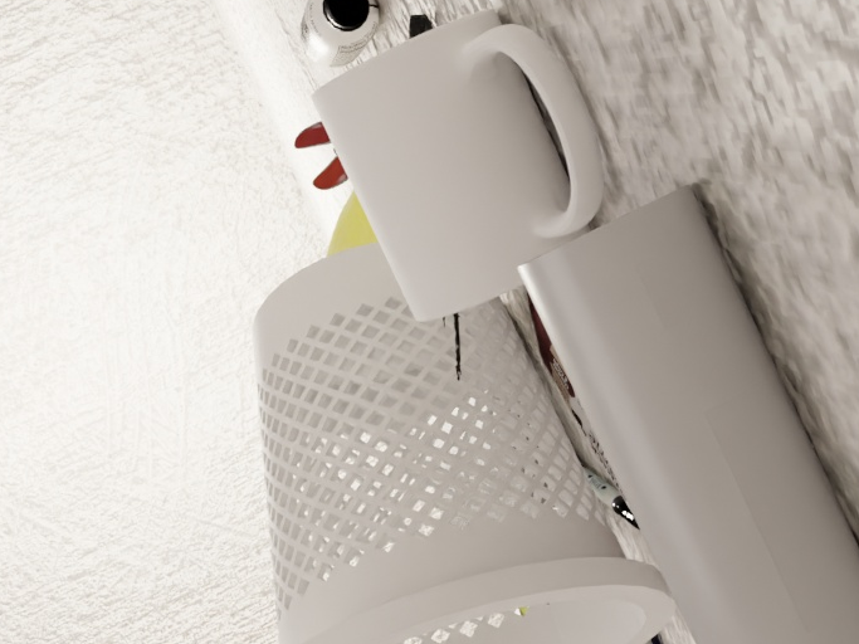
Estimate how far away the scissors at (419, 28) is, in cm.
52.2
